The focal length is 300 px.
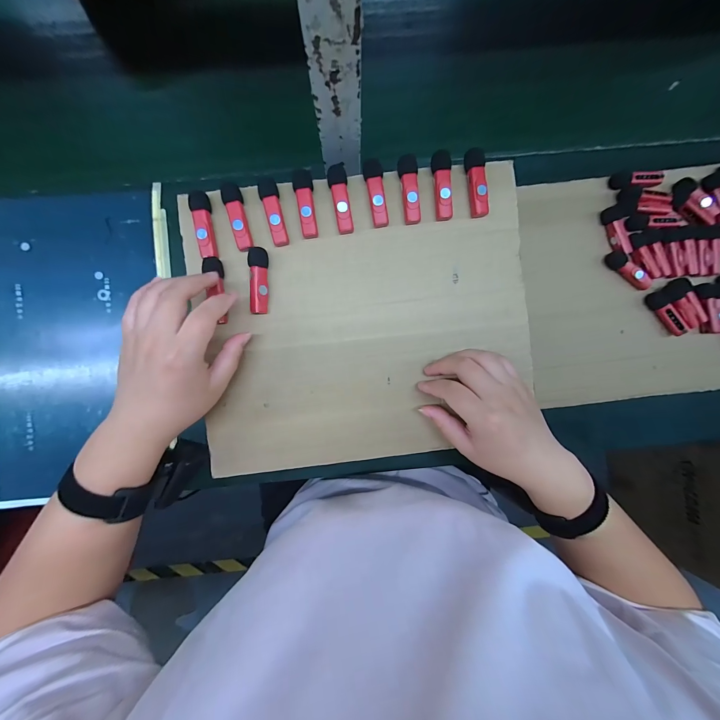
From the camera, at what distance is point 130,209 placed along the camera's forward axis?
393mm

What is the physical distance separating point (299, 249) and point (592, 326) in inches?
16.74

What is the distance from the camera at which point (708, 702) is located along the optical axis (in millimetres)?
166

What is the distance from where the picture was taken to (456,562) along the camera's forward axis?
21.2 centimetres

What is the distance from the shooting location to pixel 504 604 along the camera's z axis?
0.632ft

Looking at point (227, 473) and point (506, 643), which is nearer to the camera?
point (506, 643)

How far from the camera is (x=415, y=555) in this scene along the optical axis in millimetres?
220

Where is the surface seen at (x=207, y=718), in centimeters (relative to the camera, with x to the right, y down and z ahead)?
(-8.1, 19.0, 16.0)

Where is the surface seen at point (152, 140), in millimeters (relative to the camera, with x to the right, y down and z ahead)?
(-291, -307, 424)

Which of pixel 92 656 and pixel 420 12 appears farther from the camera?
pixel 420 12

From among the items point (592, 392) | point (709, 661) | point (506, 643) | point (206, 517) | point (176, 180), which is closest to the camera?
point (506, 643)

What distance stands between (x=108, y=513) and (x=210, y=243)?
0.253 m

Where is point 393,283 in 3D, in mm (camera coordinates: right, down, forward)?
(35, -80, 318)

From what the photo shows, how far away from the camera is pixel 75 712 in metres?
0.179

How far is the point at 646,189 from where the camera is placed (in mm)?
403

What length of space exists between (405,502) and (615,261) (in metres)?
0.406

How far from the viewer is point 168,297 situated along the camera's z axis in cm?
24.3

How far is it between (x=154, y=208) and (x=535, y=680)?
0.567 metres

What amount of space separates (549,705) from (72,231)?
630 millimetres

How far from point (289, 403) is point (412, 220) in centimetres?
22.8

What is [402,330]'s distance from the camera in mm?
321

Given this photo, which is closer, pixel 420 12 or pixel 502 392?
pixel 502 392

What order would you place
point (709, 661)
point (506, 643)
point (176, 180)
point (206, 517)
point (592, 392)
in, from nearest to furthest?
point (506, 643)
point (709, 661)
point (176, 180)
point (592, 392)
point (206, 517)
